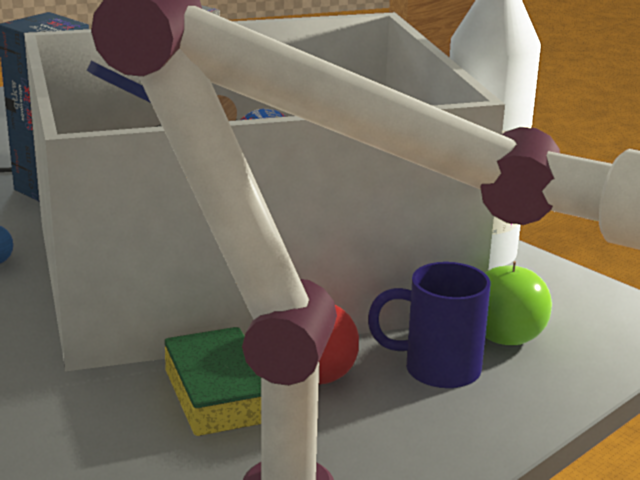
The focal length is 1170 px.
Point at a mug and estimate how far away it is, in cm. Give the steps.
Position in the image: (440, 323)
Opposite edges: (421, 381), (433, 263)
Apparent span = sqrt((433 - 421)^2 + (381 - 263)^2) = 119 px
True span ≈ 10.5 cm
Distance = focal length * true span / apparent span = 1170 * 10.5 / 119 = 103.2 cm
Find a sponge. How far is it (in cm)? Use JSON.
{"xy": [214, 380], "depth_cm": 97.1}
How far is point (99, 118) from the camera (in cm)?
124.8
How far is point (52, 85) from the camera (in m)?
1.22
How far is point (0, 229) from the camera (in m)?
1.20
